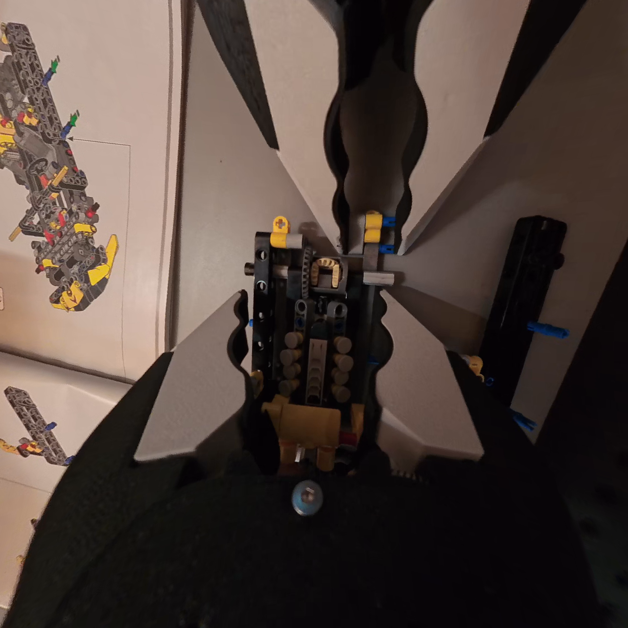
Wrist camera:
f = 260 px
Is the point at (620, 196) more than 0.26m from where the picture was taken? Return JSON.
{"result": false}

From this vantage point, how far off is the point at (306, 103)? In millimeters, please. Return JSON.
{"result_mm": 85}

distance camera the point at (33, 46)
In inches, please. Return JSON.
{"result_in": 6.1}

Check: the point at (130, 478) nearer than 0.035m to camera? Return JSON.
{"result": false}

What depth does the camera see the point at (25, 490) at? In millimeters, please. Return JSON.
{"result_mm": 211}

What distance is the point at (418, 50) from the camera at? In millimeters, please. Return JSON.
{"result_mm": 70}

